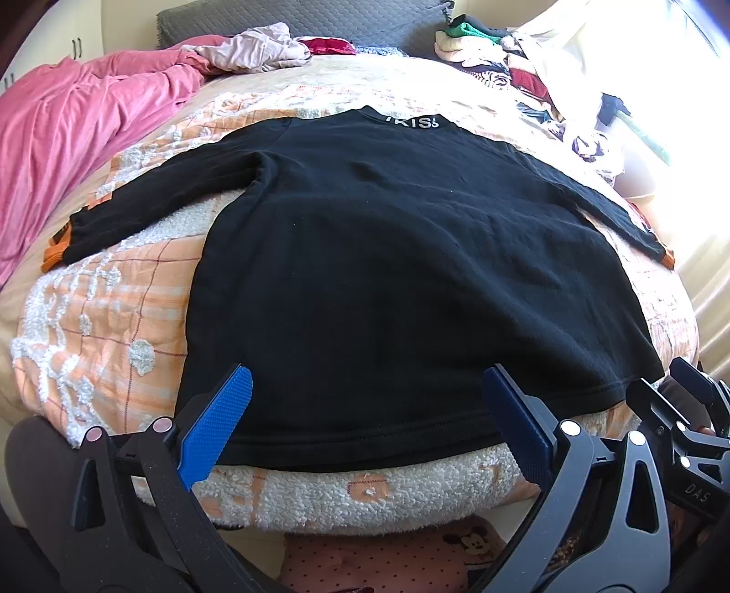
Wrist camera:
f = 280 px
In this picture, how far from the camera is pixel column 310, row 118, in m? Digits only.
0.400
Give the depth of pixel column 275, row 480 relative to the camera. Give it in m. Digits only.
0.136
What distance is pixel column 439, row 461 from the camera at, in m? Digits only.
0.146
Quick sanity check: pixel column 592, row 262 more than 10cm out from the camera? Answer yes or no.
yes
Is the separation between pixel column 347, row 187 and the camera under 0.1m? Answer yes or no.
no
